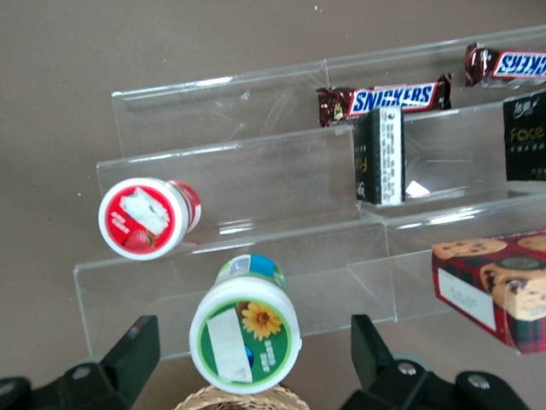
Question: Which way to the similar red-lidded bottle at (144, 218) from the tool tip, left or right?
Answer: left

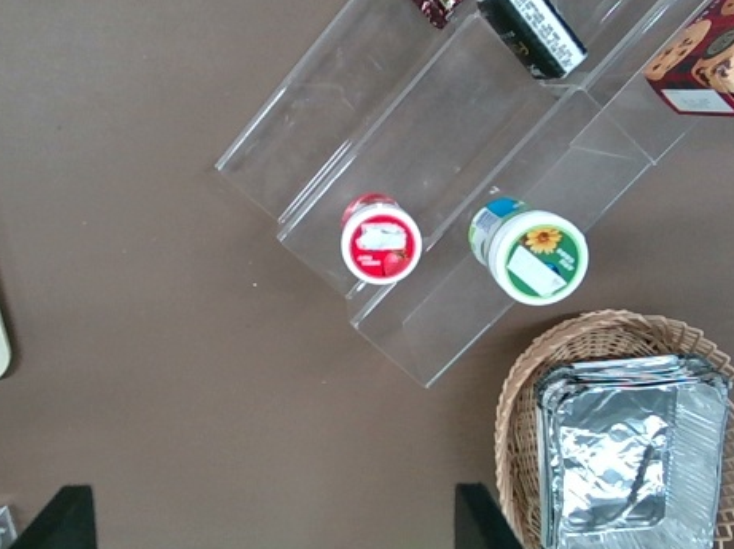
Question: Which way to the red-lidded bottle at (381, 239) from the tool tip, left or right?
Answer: right

